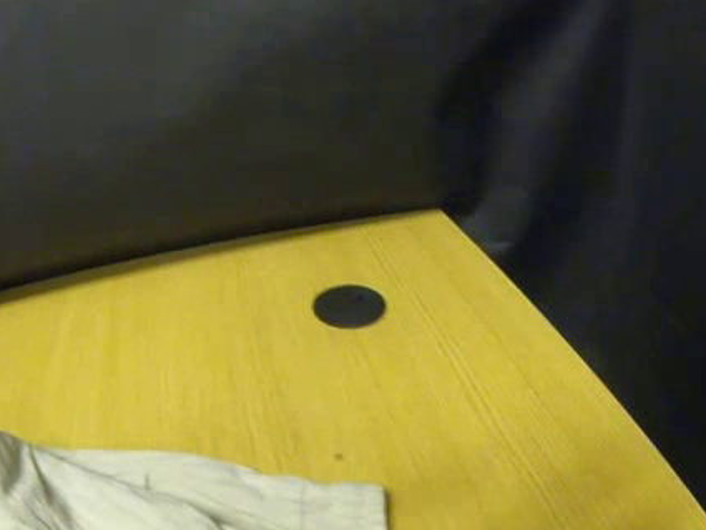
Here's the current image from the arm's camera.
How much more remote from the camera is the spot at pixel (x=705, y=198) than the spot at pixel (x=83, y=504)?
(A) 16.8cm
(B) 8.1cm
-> A
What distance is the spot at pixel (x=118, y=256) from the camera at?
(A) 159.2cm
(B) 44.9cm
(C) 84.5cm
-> B
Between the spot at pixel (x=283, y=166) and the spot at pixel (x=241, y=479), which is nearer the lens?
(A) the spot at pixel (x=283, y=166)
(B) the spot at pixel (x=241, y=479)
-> B
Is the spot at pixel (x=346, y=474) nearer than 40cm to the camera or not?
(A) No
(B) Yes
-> B
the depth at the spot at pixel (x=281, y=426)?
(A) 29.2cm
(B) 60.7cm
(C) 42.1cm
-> A
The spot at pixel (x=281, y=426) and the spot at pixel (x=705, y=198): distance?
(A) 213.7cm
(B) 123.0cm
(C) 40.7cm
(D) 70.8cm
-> C
